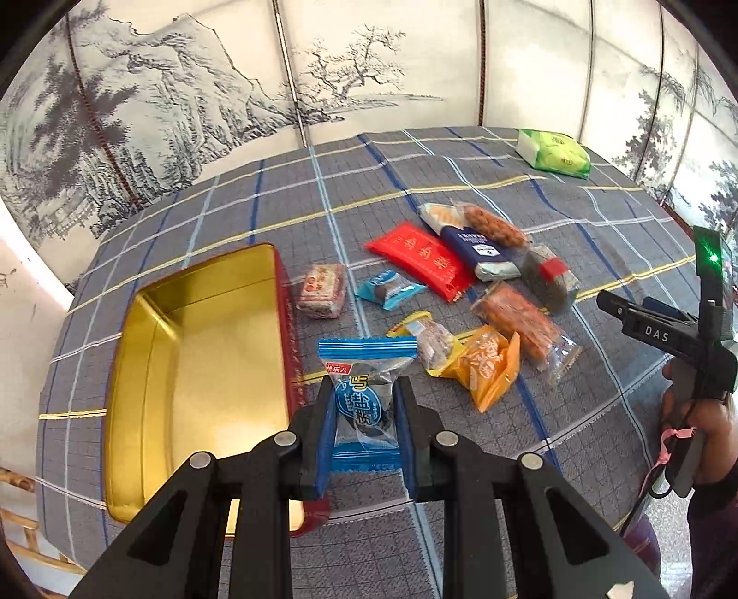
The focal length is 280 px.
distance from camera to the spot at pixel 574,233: 29 cm
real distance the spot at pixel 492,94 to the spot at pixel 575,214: 53 cm
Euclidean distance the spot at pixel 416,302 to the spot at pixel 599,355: 19 cm
